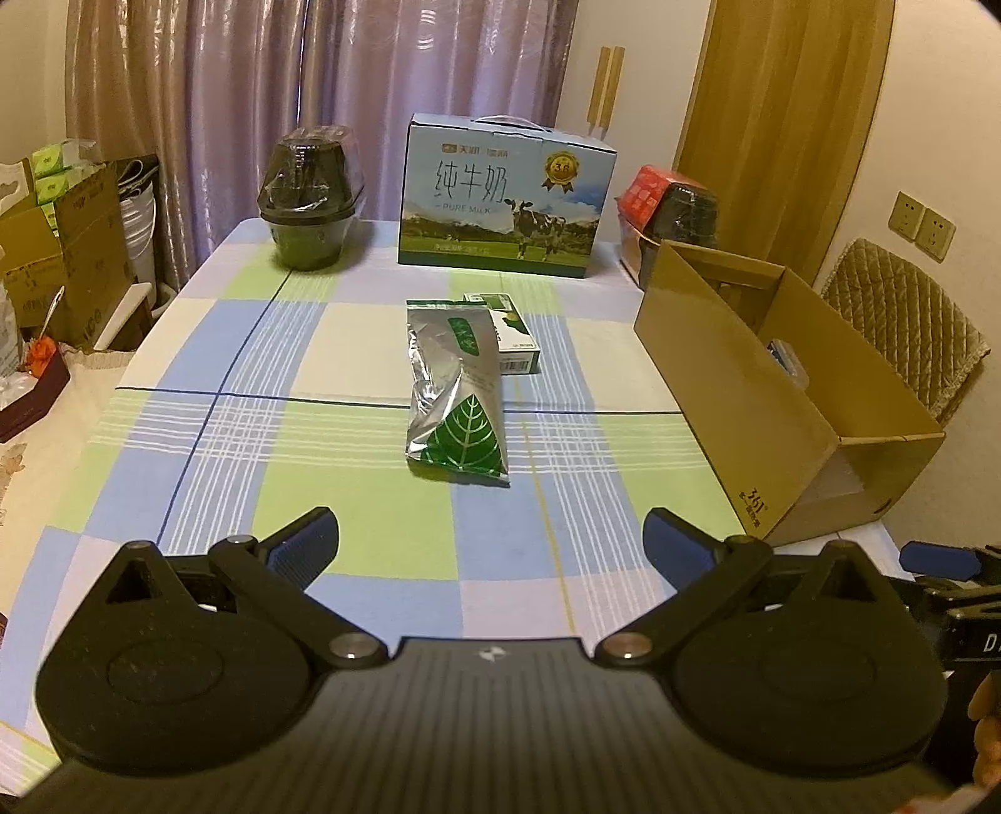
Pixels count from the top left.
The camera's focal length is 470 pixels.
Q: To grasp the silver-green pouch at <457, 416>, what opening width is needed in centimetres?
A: 7 cm
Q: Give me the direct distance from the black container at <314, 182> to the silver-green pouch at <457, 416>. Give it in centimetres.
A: 35 cm
